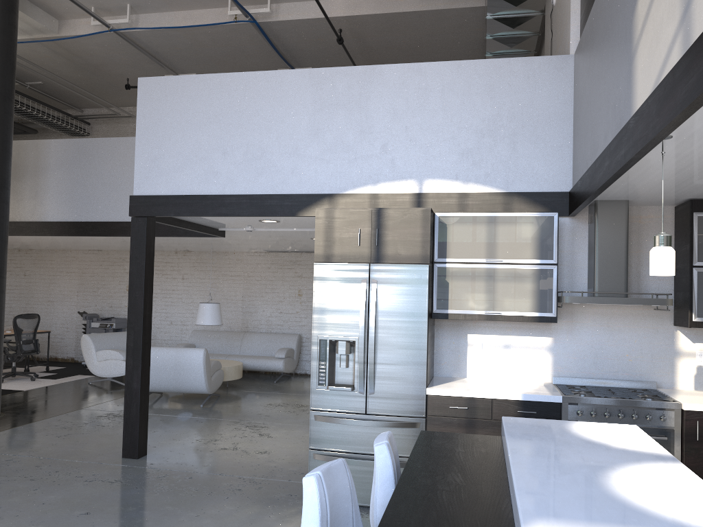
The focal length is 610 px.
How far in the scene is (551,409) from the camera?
4.16 metres

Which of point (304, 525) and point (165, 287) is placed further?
point (165, 287)

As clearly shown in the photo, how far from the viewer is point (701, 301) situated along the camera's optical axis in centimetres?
427

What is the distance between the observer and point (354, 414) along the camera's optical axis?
4414 mm

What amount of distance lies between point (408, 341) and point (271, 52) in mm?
6463

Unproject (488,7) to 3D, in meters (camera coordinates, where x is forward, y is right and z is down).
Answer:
(7.13, 1.60, -3.11)

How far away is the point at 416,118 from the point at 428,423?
2.48 meters

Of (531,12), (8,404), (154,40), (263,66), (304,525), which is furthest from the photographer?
(263,66)

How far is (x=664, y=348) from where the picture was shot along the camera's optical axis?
4636 millimetres

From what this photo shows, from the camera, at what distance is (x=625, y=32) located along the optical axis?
3.09 m

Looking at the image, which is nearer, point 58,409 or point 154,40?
point 58,409

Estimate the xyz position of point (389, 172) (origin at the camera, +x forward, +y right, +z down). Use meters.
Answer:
(5.12, 0.32, -0.84)

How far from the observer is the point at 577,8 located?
193 inches

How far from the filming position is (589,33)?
4154 millimetres

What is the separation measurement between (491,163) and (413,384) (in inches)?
75.6

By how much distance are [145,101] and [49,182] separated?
10.7ft

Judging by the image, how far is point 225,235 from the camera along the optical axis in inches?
320

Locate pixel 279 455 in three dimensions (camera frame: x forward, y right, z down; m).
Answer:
(5.75, -0.68, 1.72)

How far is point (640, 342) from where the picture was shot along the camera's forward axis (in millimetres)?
4674

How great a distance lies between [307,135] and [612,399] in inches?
125

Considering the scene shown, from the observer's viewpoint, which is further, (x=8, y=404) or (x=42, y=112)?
(x=42, y=112)

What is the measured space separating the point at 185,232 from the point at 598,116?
5321mm

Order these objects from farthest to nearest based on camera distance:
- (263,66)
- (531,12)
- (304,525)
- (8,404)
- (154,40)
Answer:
(263,66) > (154,40) > (8,404) > (531,12) > (304,525)
